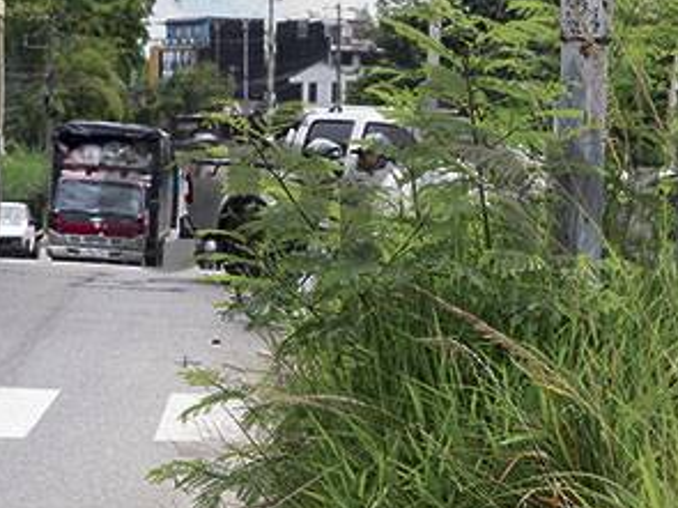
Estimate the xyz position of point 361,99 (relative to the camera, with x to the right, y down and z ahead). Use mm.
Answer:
(75, -507, 7054)

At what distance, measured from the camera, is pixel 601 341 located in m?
5.17

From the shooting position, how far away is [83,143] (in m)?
52.7

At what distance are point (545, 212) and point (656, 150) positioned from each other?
404 mm

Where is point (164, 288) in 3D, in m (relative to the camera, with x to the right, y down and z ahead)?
(-1.88, 0.37, 23.41)

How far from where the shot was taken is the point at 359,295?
5.79m

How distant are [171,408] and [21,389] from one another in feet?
3.92

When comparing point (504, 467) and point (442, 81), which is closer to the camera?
point (504, 467)

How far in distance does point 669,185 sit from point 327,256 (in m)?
0.98

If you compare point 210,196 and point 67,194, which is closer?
point 210,196

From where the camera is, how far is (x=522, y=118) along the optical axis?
6180mm

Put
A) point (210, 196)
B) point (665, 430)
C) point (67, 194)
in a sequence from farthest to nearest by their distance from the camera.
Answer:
point (67, 194) > point (210, 196) > point (665, 430)

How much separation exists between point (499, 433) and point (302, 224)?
132cm

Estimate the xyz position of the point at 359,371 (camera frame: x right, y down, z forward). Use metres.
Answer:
(0.06, 0.31, 5.70)

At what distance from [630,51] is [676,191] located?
0.42 m

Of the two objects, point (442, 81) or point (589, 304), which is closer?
point (589, 304)

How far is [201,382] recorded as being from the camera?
6399 mm

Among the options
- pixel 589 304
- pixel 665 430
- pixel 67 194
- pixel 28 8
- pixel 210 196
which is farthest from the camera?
pixel 28 8

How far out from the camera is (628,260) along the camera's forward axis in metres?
5.67

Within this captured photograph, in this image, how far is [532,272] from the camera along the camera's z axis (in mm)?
5594

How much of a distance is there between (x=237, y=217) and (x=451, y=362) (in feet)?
5.79

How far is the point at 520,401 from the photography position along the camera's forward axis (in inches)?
200

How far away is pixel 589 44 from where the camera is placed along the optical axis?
5.81 metres
